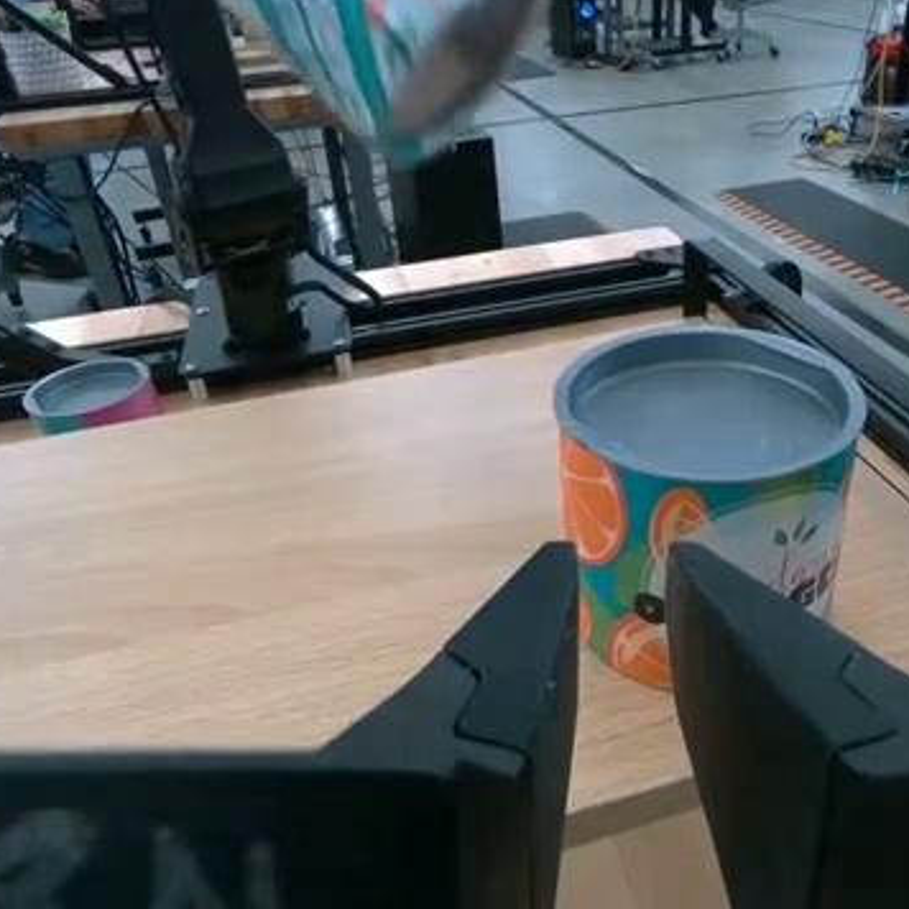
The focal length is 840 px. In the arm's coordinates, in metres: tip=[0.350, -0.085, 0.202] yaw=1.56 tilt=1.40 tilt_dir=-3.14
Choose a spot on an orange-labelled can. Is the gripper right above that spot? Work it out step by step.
Orange-labelled can: at (711, 501)
Where the gripper would land: (637, 908)
Error right in the image ≈ 0.018 m
Error up in the image ≈ 0.042 m
Image right, in the arm's axes = (cos(yaw), sin(yaw)) = (cos(1.56), sin(1.56)) = (0.011, 1.000)
Image up, in the arm's axes = (-sin(yaw), cos(yaw)) = (-1.000, 0.011)
Move = error right · image right + error up · image up = 0.018 · (0.011, 1.000) + 0.042 · (-1.000, 0.011) = (-0.042, 0.018) m
Target = tip + move = (0.350, -0.085) + (-0.042, 0.018) = (0.308, -0.067) m
Length of the move = √((-0.042)² + 0.018²) = 0.046 m
Lined up (within 0.02 m)? 0.046 ≥ 0.02, so no
